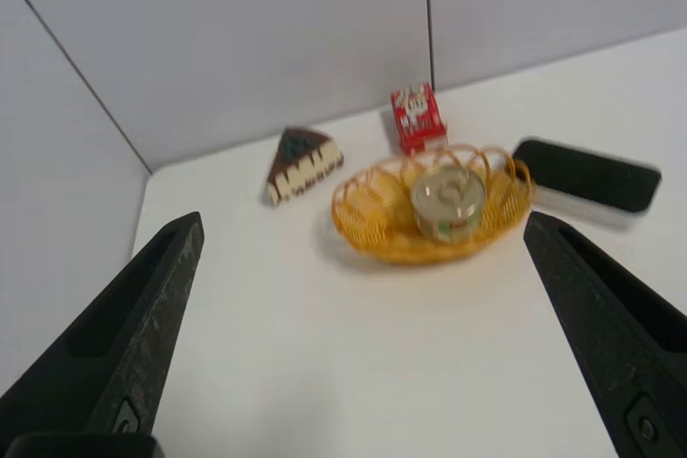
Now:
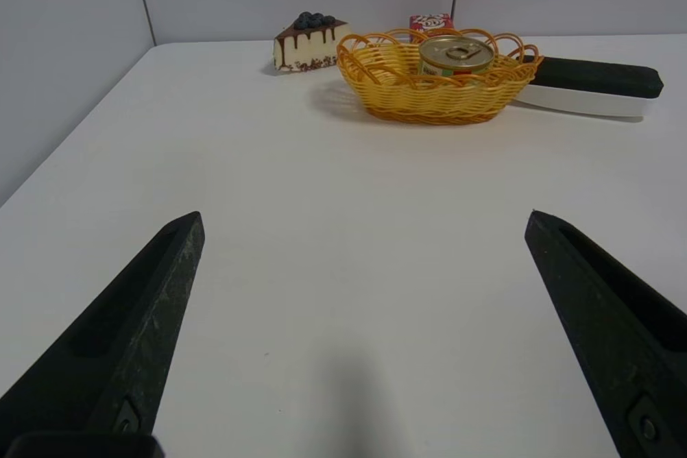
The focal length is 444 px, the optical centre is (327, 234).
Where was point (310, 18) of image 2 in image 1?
[294, 143]
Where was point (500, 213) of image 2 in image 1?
[513, 385]
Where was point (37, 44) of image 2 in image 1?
[60, 278]
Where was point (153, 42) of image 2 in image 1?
[147, 170]
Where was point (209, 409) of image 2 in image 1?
out of view
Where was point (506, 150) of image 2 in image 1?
[510, 287]
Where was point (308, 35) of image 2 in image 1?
[296, 165]
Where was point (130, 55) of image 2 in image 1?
[132, 202]
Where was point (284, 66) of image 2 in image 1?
[281, 199]
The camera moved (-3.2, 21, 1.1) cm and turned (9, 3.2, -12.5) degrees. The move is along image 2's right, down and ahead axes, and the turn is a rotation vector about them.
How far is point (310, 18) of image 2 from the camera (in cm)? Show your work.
Same point in image 1: (294, 143)
Lens distortion: small
With the camera's turn undone = (294, 143) rotated by (-9, -3.2, 12.5) degrees = (283, 206)
Shift in y = 206 - 18 = 188 px
Pixels from centre = 206 - 234 = -28 px
Depth = (focal length × move down - pixels from centre × move ahead) / shift = (444 × 21 - (-28) × 1.1) / 188 = (9324 - (-30.8)) / 188 = 9354.8 / 188 = 49.8 cm
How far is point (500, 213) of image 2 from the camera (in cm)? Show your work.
Same point in image 1: (513, 385)
Lens distortion: small
With the camera's turn undone = (513, 385) rotated by (-9, -3.2, 12.5) degrees = (451, 501)
Shift in y = 501 - 213 = 288 px
Pixels from centre = 501 - 234 = 267 px
Depth = (focal length × move down - pixels from centre × move ahead) / shift = (444 × 21 - 267 × 1.1) / 288 = (9324 - 293.7) / 288 = 9030.3 / 288 = 31.4 cm
